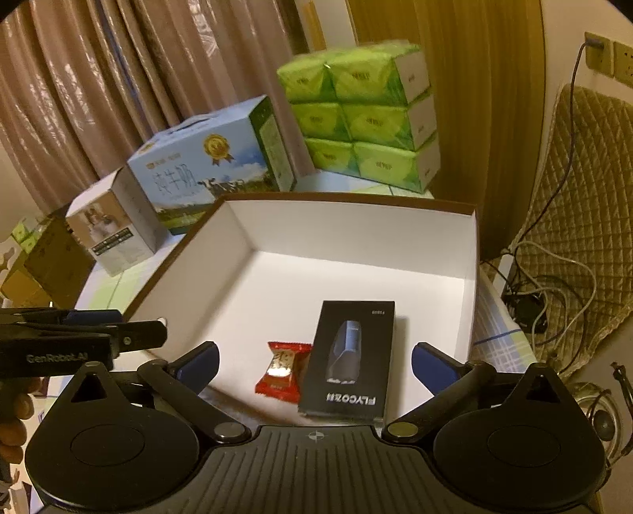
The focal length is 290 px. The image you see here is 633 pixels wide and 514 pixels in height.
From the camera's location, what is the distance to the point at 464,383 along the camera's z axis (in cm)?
7.4

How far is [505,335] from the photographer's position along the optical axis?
280mm

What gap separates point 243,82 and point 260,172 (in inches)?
37.20

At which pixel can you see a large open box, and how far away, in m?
(356, 225), 0.350 m

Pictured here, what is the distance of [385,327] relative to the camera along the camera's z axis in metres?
0.281

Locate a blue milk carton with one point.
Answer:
(210, 170)

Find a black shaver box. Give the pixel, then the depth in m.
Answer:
(350, 360), 0.266 m

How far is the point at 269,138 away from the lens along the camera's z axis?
0.460m

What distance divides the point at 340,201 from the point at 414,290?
143 mm

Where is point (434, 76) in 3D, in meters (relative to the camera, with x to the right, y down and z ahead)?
(0.244, -0.401, 0.468)

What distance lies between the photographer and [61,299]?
2.930 ft

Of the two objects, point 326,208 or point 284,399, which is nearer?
point 284,399

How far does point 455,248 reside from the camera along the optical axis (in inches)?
12.20

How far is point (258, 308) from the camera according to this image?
397 millimetres

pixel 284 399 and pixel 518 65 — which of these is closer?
pixel 284 399

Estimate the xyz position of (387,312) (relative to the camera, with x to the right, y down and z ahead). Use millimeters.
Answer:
(74, 40, 291)

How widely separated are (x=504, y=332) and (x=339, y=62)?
43.6cm

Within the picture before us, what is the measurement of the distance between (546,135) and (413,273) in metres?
0.635

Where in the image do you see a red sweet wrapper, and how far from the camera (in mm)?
[283,366], 293 mm

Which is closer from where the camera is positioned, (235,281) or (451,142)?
(235,281)

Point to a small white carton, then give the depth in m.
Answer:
(111, 225), 0.480 m

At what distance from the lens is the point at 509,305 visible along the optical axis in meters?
0.608
